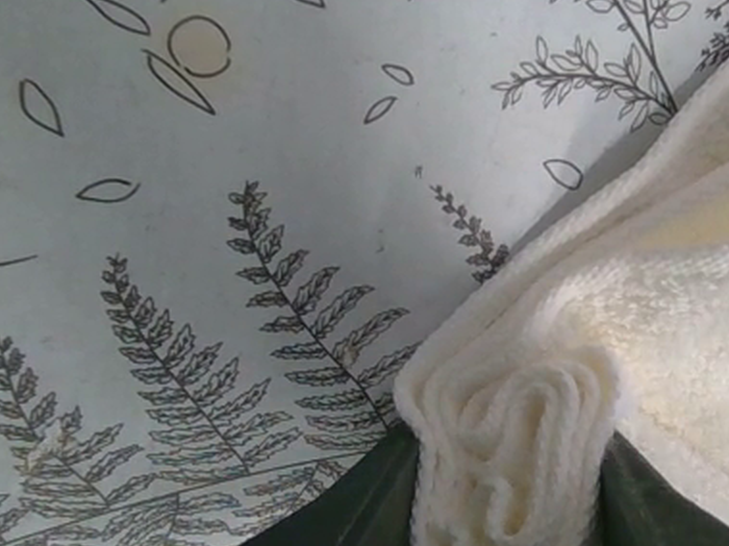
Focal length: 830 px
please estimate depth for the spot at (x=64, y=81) 0.104 meters
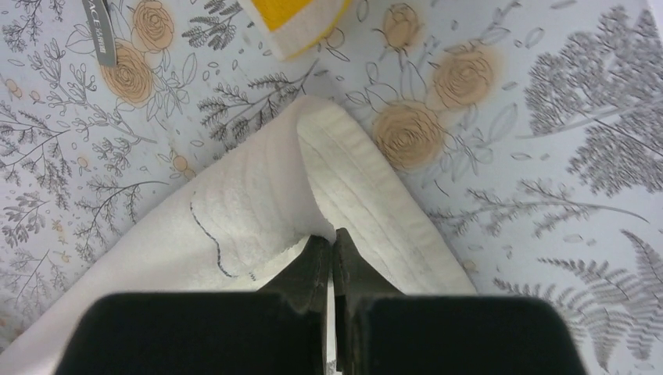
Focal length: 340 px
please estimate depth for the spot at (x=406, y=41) 0.164 meters
